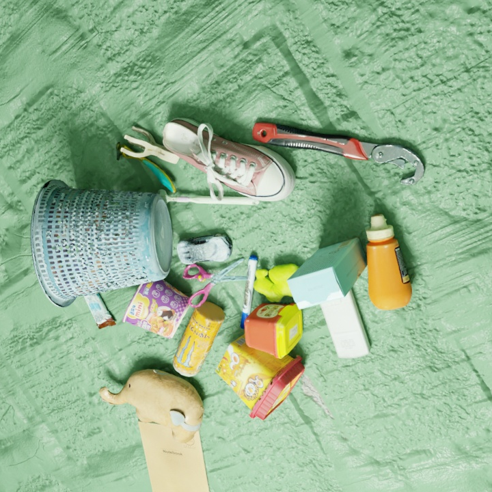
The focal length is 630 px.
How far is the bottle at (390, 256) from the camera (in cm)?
98.3
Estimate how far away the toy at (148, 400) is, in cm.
127.2
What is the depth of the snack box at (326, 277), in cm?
96.2
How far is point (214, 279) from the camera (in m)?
1.117
